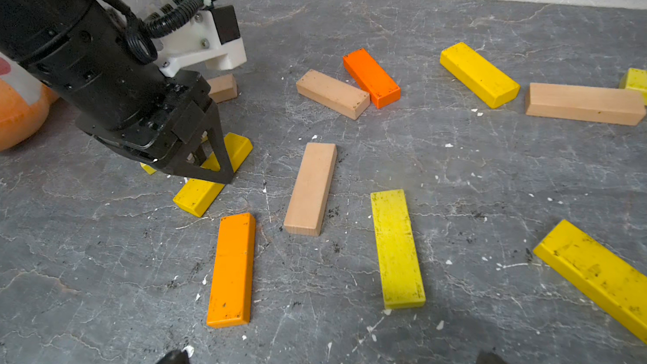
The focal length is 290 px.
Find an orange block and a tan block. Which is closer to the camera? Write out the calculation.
Orange block: pixel (231, 294), depth ≈ 22.6 cm
Tan block: pixel (585, 103), depth ≈ 27.1 cm
Comparison: 22.6 < 27.1
Closer: orange block
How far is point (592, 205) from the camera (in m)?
0.236
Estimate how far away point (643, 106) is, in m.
0.260
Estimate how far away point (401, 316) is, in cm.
21.4
